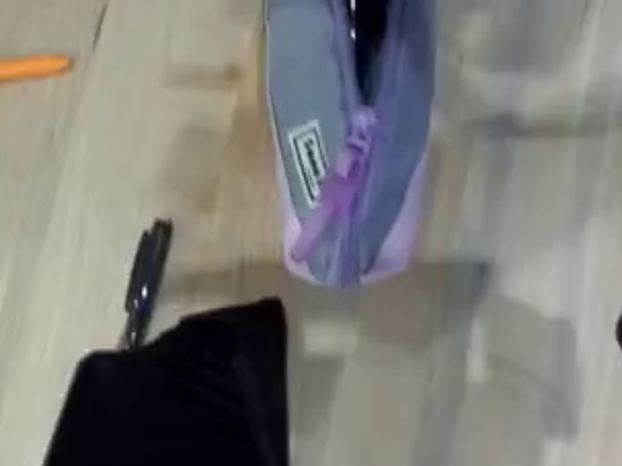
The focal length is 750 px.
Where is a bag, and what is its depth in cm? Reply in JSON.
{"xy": [352, 142], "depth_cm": 32.5}
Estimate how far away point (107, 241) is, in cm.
42.7
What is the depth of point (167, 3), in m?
0.44
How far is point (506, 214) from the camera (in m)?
0.41
